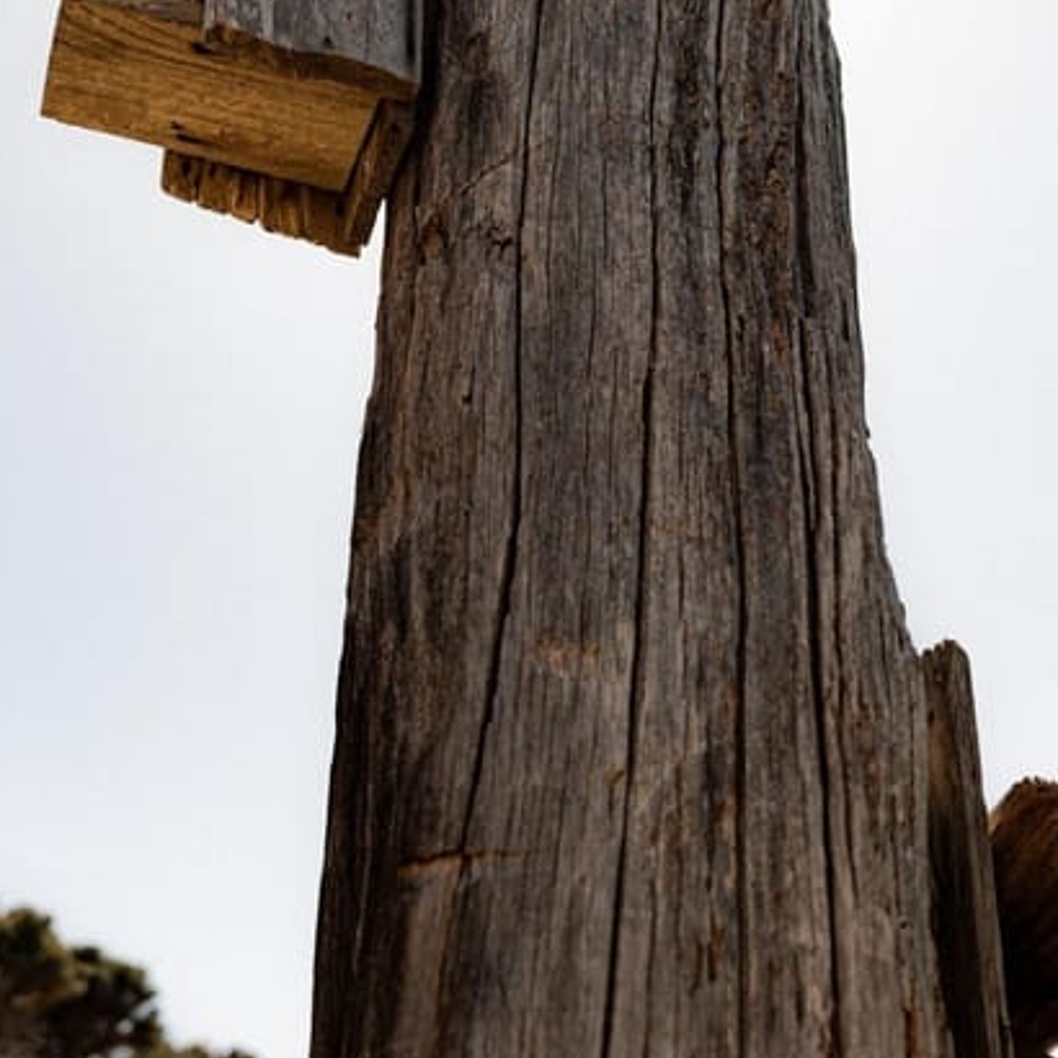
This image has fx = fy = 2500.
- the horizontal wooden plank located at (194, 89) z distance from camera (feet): 4.3
